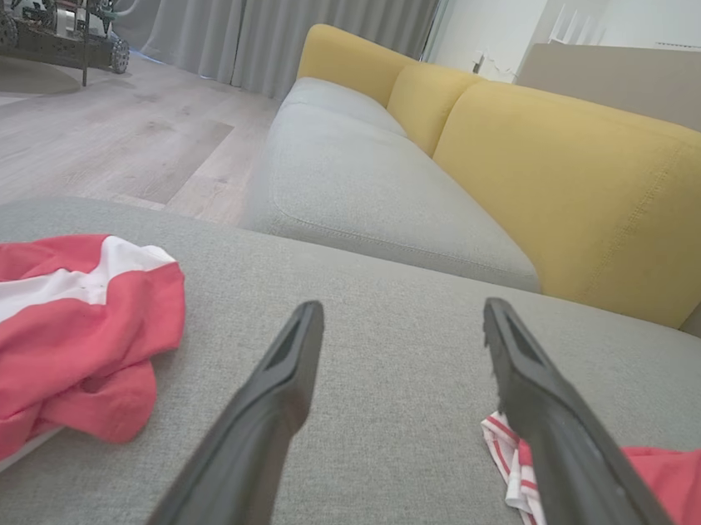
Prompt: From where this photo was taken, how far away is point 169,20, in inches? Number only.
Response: 129.2

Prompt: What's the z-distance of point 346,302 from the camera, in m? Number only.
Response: 0.372

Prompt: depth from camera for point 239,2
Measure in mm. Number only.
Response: 3236

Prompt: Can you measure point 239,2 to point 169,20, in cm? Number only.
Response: 54.8

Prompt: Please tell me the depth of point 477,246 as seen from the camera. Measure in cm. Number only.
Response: 73.0

